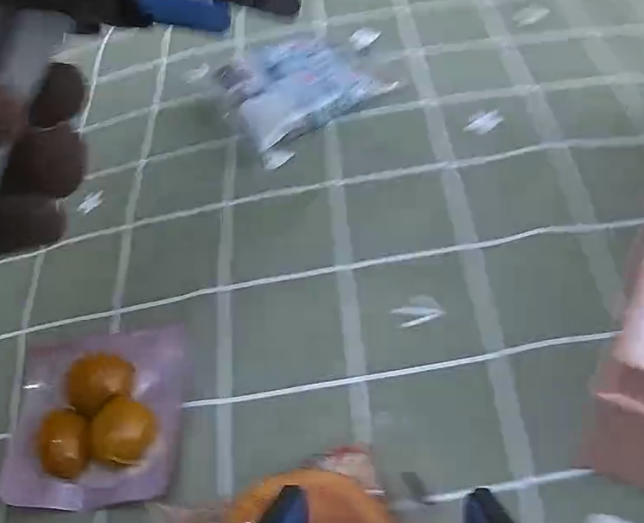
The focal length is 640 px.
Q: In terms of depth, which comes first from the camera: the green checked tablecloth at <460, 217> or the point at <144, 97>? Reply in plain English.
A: From the camera's viewpoint, the closer of the green checked tablecloth at <460, 217> and the point at <144, 97> is the green checked tablecloth at <460, 217>.
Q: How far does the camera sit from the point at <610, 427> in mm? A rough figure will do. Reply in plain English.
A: The distance between the lens and the point at <610, 427> is 160 mm.
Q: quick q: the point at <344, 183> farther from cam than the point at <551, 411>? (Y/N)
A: Y
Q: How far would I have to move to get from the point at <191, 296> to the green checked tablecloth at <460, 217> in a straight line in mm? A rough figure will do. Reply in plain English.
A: The Euclidean distance from the point at <191, 296> to the green checked tablecloth at <460, 217> measures 117 mm.
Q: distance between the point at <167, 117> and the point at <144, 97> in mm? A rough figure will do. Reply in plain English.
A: The point at <167, 117> and the point at <144, 97> sit about 34 mm from each other.
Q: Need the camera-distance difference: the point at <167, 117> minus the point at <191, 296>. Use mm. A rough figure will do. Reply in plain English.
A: Relative to the camera, the point at <167, 117> is deeper than the point at <191, 296> by 86 mm.
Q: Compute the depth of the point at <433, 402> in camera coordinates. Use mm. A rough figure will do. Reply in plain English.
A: From where the picture was taken, the point at <433, 402> is about 217 mm away.
